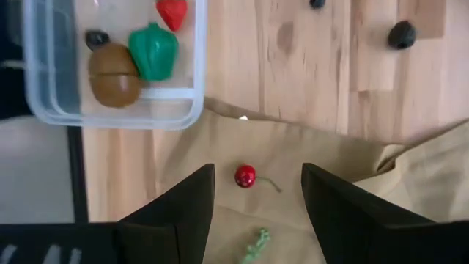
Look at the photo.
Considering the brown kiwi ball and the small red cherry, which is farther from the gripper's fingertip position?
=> brown kiwi ball
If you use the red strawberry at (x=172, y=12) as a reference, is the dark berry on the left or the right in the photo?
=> left
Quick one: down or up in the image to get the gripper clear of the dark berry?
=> down
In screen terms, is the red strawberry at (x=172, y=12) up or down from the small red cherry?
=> up
